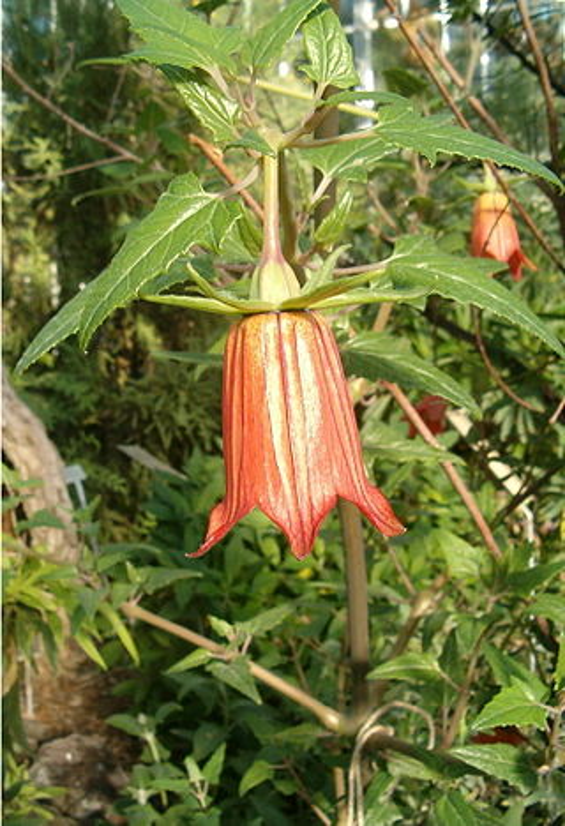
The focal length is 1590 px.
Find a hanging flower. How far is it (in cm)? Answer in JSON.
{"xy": [290, 431], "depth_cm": 31.6}
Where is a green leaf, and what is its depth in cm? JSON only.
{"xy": [156, 247], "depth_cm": 30.1}
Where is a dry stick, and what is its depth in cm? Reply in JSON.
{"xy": [253, 666], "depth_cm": 49.4}
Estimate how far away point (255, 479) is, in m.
0.316
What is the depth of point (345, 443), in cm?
32.1
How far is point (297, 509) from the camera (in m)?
0.313
